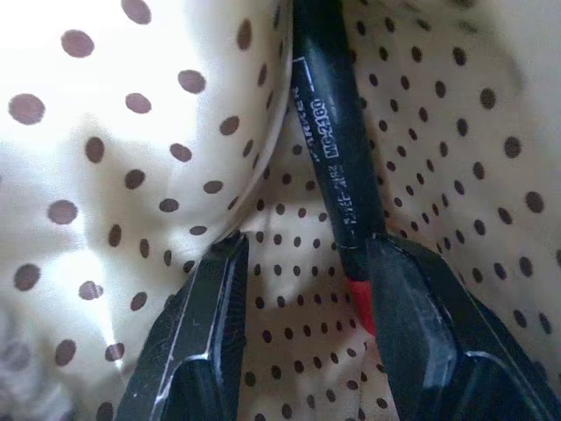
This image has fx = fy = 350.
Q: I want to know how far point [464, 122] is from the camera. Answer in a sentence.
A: The z-distance from the camera to point [464, 122] is 79 mm.
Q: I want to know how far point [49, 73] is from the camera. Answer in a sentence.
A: The z-distance from the camera to point [49, 73] is 58 mm.
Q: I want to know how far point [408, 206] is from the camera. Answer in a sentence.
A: The z-distance from the camera to point [408, 206] is 121 mm.
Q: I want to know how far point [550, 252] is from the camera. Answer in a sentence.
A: The z-distance from the camera to point [550, 252] is 68 mm.
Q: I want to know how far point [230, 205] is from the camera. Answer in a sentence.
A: The z-distance from the camera to point [230, 205] is 88 mm.
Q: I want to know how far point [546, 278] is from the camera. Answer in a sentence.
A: The z-distance from the camera to point [546, 278] is 70 mm.
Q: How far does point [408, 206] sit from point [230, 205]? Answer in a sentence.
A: From point [230, 205] to point [408, 206] it is 67 mm.
